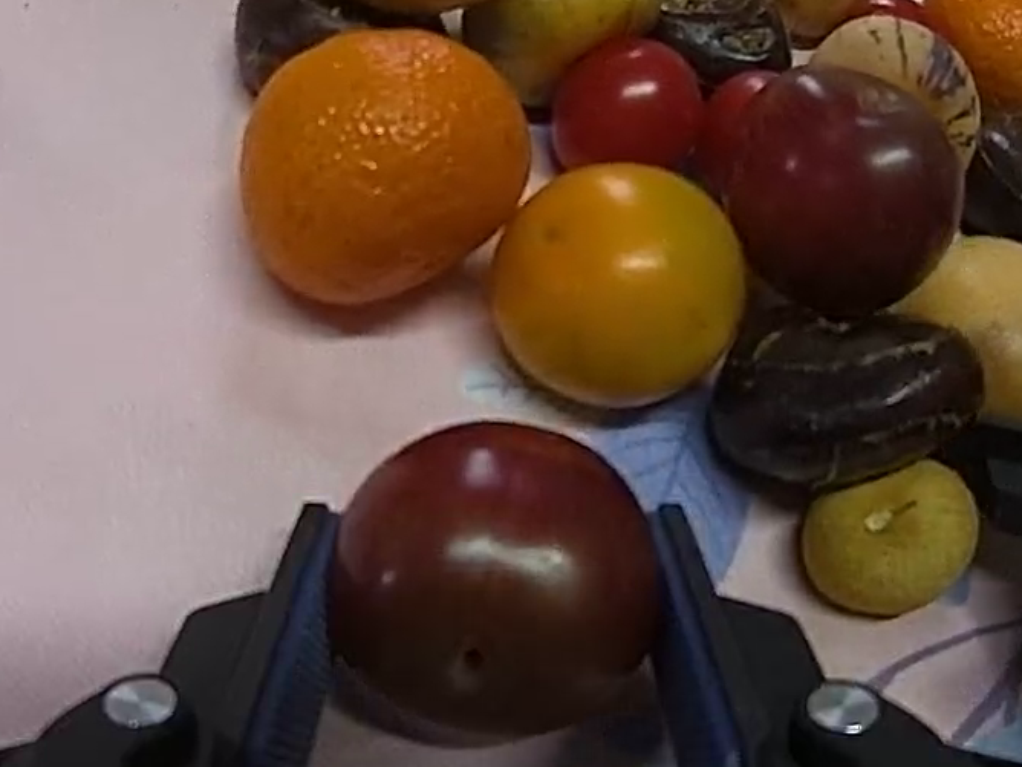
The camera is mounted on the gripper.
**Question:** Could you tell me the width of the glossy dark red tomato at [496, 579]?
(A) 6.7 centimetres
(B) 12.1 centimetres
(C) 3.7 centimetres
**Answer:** (C) 3.7 centimetres

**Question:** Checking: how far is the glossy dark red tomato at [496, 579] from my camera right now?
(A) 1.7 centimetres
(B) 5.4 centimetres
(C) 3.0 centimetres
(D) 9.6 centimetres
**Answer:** (D) 9.6 centimetres

